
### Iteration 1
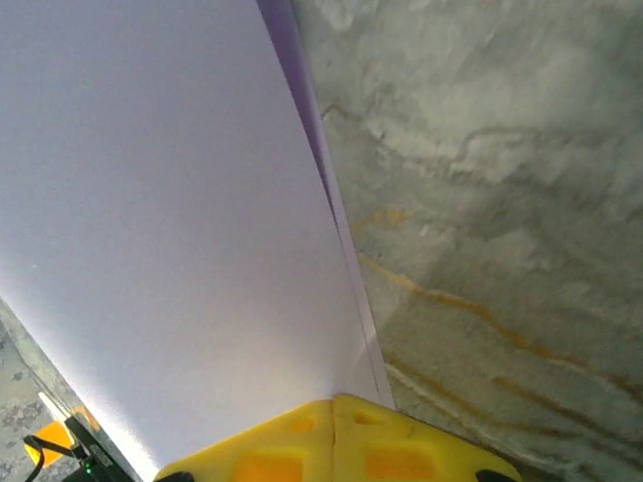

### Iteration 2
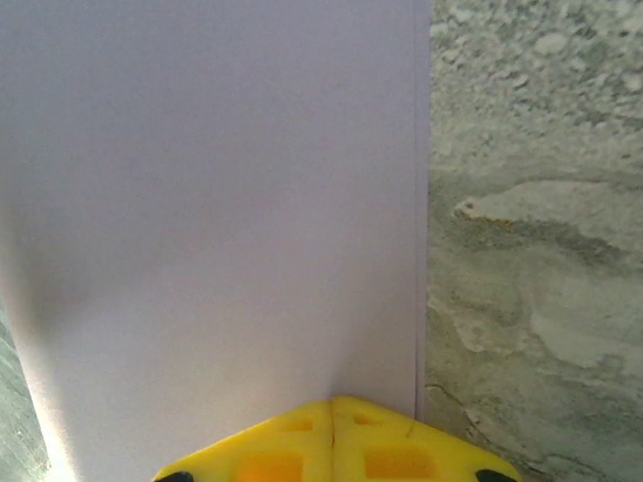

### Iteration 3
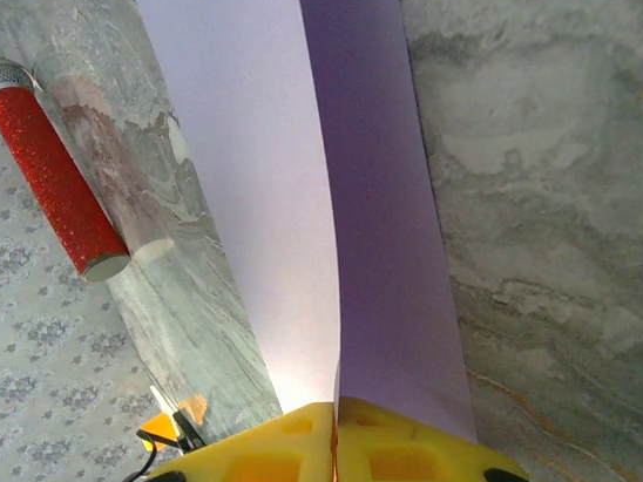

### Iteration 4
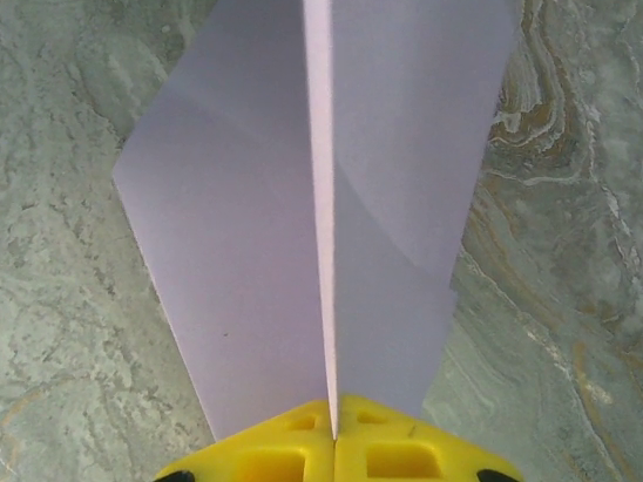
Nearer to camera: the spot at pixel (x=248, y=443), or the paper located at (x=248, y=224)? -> the spot at pixel (x=248, y=443)
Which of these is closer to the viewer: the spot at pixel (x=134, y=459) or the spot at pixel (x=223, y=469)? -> the spot at pixel (x=223, y=469)
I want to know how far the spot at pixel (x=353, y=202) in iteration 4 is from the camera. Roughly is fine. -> around 129 millimetres
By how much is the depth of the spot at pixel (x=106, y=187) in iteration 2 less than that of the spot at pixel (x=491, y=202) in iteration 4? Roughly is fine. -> 31 millimetres
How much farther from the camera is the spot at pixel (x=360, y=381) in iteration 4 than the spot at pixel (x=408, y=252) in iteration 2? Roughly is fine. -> 38 millimetres
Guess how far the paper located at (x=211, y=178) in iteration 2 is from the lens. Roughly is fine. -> around 89 millimetres
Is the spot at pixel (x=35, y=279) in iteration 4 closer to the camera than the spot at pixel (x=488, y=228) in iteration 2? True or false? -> false
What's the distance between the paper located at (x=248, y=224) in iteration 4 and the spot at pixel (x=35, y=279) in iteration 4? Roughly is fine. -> around 55 millimetres
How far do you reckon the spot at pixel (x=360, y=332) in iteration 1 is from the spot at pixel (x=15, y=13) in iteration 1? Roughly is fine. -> around 81 millimetres
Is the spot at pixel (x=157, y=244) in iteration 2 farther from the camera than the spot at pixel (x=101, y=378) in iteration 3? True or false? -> false
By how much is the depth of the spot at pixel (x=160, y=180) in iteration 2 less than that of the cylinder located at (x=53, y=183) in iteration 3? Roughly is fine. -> 272 millimetres
